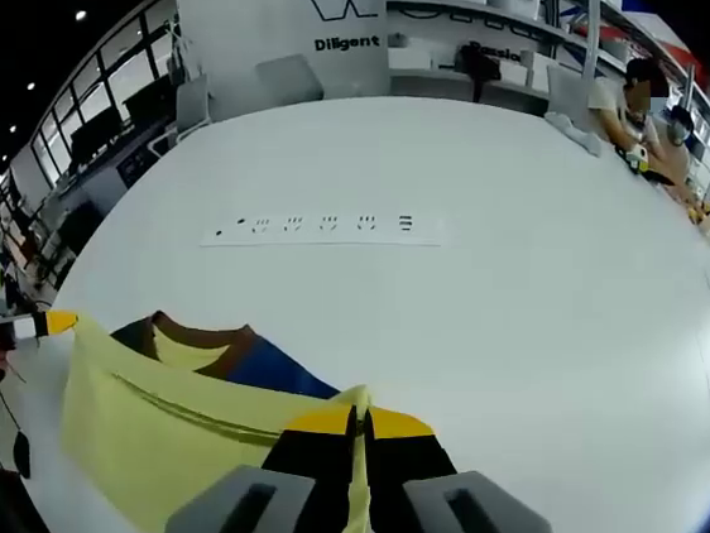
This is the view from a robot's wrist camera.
spatial distance the surface at <267, 475> to the surface at <282, 493>: 8 millimetres
the surface at <248, 479> distance from lens: 49 millimetres
d(the surface at <248, 479>, the surface at <297, 491>): 14 millimetres
depth reading for the surface at <267, 475>: 52 millimetres
the surface at <282, 493> depth (from camera): 46 millimetres
the surface at <297, 491> depth (from camera): 47 millimetres
